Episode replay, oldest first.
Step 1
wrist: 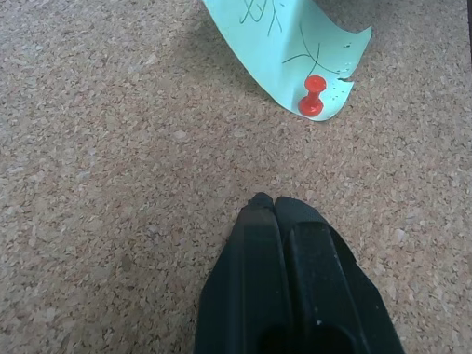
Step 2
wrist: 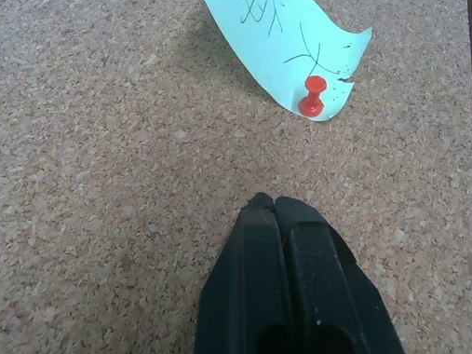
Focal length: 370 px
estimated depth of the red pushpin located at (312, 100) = 12.2 centimetres
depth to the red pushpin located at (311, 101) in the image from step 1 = 12.2 centimetres
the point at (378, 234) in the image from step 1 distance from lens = 10.4 centimetres
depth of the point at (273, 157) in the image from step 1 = 11.5 centimetres
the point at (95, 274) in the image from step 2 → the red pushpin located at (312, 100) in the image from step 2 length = 8.4 centimetres
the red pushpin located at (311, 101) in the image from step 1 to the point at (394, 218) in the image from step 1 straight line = 4.6 centimetres
